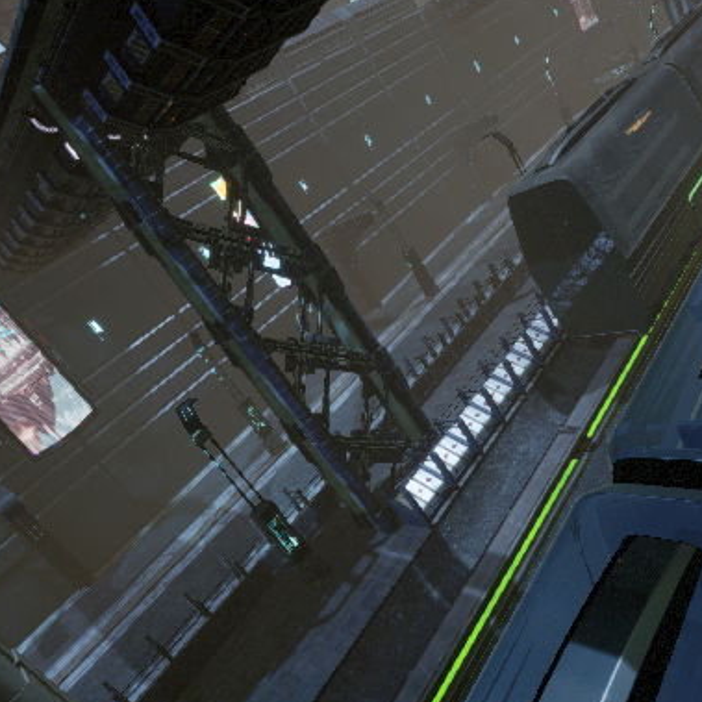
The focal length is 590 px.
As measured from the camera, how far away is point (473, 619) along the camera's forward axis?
1148 centimetres

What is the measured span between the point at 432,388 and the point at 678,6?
25878mm

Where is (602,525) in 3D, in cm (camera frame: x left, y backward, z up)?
(-239, -543, -164)

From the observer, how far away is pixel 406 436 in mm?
16343

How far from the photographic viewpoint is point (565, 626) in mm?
10916

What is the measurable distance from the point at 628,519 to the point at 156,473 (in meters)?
22.6

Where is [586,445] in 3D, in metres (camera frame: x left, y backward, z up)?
(-5.93, -14.41, -2.35)

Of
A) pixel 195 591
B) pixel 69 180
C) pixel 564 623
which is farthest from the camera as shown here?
pixel 195 591

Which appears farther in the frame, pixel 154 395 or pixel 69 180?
pixel 154 395

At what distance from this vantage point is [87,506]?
23.4 metres

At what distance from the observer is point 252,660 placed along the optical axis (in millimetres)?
13680

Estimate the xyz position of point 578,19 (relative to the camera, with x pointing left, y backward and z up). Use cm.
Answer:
(-1880, -4687, 2714)

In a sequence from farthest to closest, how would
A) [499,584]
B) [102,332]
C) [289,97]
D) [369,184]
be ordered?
1. [369,184]
2. [289,97]
3. [102,332]
4. [499,584]

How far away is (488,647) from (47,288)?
19837 mm

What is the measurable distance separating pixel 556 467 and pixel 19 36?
42.9 feet

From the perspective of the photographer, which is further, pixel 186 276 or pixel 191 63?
pixel 186 276

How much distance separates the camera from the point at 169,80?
924 centimetres

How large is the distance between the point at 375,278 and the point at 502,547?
71.0ft

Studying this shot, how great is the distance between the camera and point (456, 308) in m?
24.9

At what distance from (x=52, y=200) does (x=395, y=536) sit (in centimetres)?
1174

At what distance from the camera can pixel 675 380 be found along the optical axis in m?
14.8

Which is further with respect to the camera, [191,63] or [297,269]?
[297,269]

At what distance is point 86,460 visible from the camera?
2331 centimetres
